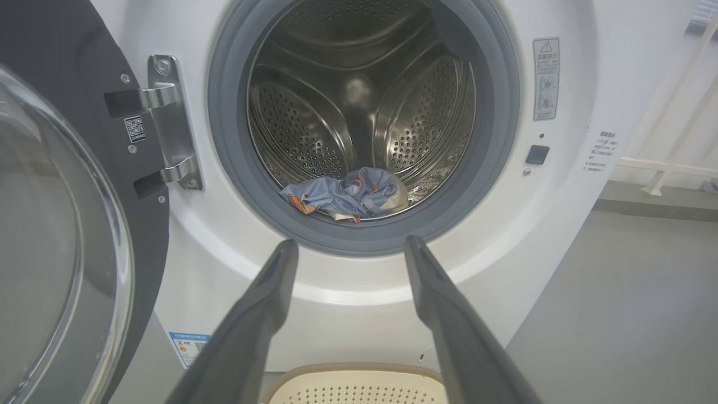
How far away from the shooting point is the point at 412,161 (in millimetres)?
667

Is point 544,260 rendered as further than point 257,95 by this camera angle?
No

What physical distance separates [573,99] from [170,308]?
0.577 metres

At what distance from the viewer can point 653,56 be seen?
24.4 cm

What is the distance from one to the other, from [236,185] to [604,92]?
400 mm

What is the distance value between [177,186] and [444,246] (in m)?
0.342

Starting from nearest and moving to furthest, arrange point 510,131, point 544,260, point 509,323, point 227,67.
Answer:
1. point 227,67
2. point 510,131
3. point 544,260
4. point 509,323

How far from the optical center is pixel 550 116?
29.1 centimetres

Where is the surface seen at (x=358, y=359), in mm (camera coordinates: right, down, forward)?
(-3, 253, 482)

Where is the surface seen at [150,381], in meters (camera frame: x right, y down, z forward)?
(-0.382, 0.300, 0.478)

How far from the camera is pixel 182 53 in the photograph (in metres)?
0.245

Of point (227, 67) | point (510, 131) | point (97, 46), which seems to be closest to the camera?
point (97, 46)

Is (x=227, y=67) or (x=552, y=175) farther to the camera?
(x=552, y=175)

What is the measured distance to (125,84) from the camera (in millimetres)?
209

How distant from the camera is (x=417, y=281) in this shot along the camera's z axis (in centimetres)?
8.5

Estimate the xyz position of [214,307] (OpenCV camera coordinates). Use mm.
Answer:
(-212, 133, 394)

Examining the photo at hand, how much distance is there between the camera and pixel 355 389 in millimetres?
432

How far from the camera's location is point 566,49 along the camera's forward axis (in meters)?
0.255

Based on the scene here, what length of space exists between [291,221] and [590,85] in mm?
357

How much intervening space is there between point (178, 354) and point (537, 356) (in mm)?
731

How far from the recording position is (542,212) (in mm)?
337

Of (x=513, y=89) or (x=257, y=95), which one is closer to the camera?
(x=513, y=89)

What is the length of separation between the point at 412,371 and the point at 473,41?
437 mm
